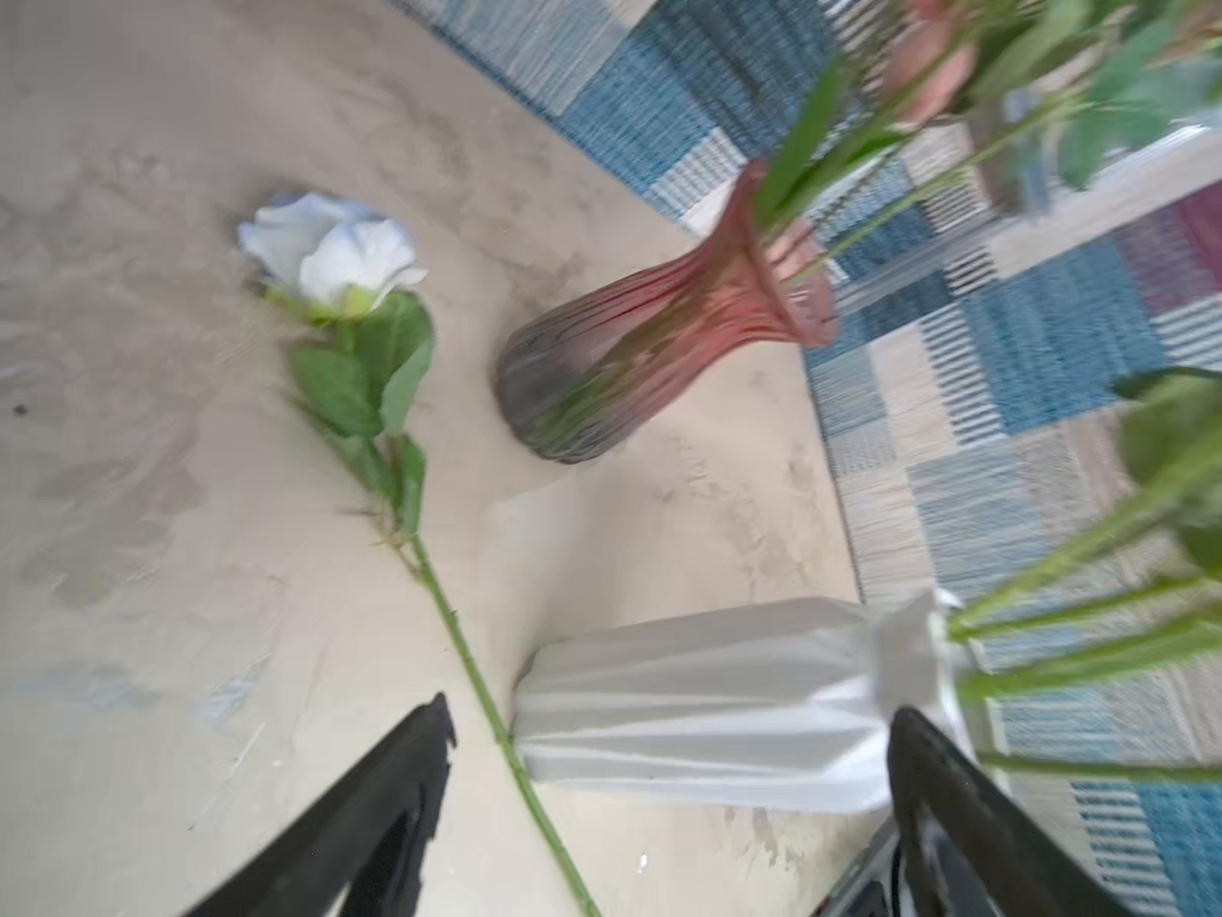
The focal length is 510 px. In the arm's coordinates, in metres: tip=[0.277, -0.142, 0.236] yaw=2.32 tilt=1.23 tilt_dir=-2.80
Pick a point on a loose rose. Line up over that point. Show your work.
Loose rose: pixel (327, 251)
Spot straight below the gripper: (270, 780)
Offset right in the image ≈ -0.067 m, ignoring height (the point only appears right of the landing spot because of the viewpoint)
Offset up in the image ≈ 0.201 m
Image right, in the arm's axes = (cos(yaw), sin(yaw)) = (cos(2.32), sin(2.32)) = (-0.681, 0.732)
Image up, in the arm's axes = (-sin(yaw), cos(yaw)) = (-0.732, -0.681)
Move = offset right * image right + offset up * image up = -0.067 * (-0.681, 0.732) + 0.201 * (-0.732, -0.681) = (-0.102, -0.186) m
Goal = tip + move = (0.277, -0.142) + (-0.102, -0.186) = (0.175, -0.328) m
Length of the move = sqrt((-0.102)^2 + (-0.186)^2) = 0.212 m
Lined up before moving (within 0.02 m)? 0.212 >= 0.02, so no
